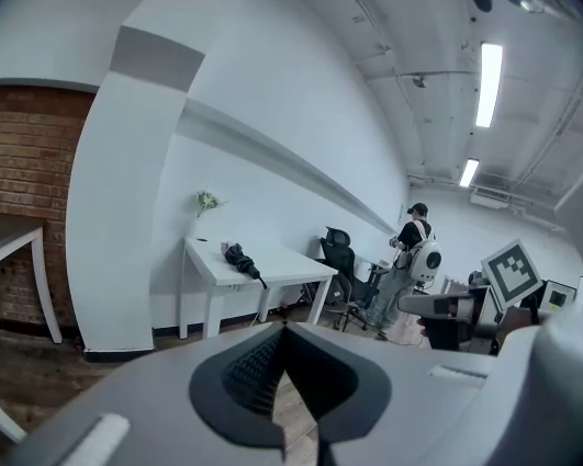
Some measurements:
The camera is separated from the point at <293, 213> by 1.488 m.
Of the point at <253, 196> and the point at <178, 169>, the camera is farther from the point at <253, 196>.
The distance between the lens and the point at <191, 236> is 0.865 m.
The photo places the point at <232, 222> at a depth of 1.093 m.
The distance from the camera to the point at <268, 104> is 0.914 m.
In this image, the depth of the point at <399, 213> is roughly 3.812 m.
